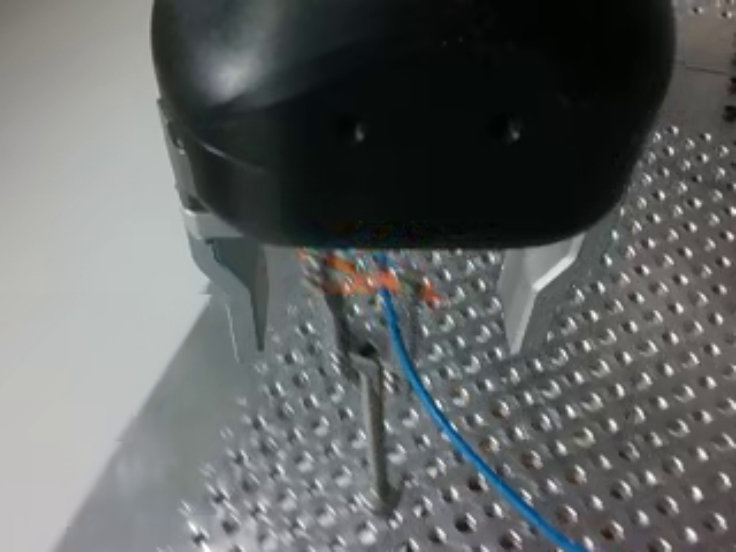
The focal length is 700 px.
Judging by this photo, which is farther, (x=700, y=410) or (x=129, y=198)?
(x=129, y=198)

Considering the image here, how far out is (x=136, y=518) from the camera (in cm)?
32.3

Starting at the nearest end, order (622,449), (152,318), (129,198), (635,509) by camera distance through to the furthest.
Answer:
(635,509) < (622,449) < (152,318) < (129,198)

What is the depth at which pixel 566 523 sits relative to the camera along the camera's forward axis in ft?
1.028

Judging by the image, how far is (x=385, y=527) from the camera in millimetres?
315

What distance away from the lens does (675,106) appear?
47.7 cm

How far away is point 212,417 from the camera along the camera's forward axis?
0.353 m

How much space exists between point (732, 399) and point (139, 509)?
11.44 inches

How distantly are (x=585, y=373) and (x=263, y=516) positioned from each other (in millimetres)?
175

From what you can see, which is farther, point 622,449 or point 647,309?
point 647,309

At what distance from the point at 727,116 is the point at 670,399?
216 millimetres

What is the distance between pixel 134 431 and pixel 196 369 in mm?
45

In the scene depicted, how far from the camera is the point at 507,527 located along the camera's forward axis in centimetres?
31.2

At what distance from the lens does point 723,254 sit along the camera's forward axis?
401 mm

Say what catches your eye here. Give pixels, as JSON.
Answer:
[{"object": "blue cable", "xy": [438, 424]}, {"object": "orange-topped clip post", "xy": [369, 389]}]

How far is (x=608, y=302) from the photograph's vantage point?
385mm

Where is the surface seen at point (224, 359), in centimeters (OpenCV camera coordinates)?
(-7.8, 4.5, 37.3)

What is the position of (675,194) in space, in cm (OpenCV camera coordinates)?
(18.3, -4.9, 43.1)
